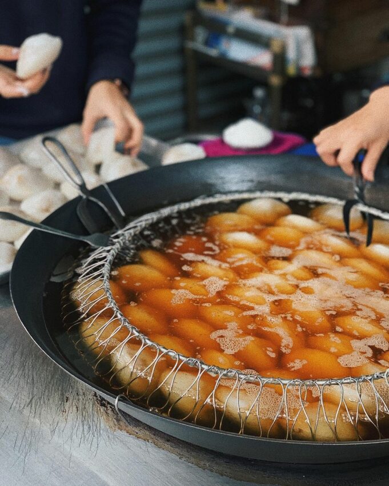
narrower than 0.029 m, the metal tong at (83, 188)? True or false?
false

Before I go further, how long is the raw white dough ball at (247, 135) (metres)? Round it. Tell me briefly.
Somewhere around 0.1 m.

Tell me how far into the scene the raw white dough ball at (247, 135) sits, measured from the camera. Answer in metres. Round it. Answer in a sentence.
Its depth is about 1.7 m.

